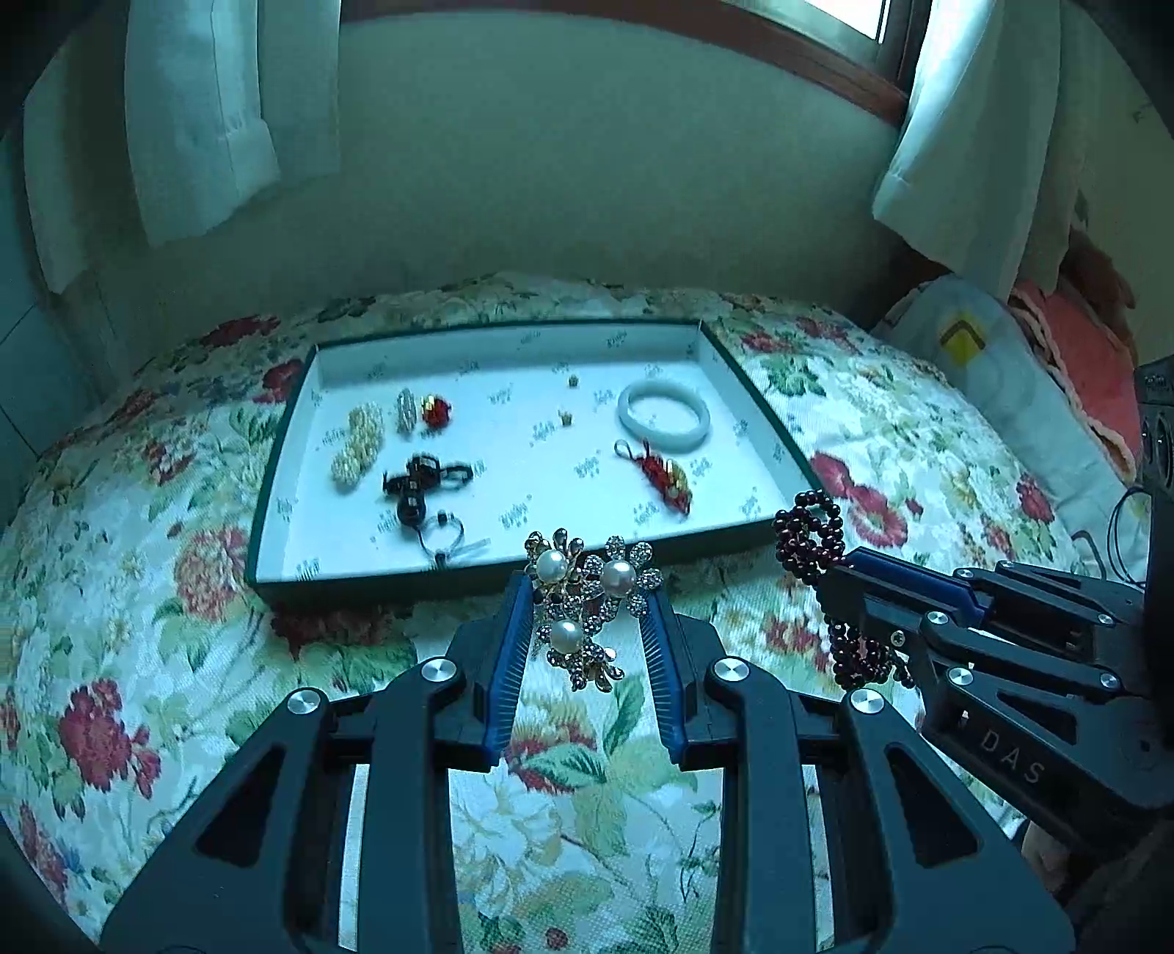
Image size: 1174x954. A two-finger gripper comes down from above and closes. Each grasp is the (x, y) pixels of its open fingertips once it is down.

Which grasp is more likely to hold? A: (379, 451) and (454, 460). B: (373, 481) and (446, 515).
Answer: B

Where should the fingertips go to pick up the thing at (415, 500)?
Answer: [[365, 504], [465, 487]]

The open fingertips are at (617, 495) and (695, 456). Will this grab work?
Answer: Yes

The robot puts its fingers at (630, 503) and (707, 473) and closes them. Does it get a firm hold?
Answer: Yes

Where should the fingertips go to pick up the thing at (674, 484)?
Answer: [[635, 500], [697, 470]]

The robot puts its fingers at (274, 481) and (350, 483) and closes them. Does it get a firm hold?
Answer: No

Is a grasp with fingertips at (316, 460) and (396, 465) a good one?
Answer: Yes

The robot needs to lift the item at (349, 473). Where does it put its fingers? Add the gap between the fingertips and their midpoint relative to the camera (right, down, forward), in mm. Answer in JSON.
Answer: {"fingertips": [[340, 447], [393, 446]], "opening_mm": 40, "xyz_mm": [-147, -18, 276]}

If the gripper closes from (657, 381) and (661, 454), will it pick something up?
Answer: Yes

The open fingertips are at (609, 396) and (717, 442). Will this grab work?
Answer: Yes

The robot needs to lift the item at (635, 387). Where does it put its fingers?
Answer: [[605, 398], [721, 434]]

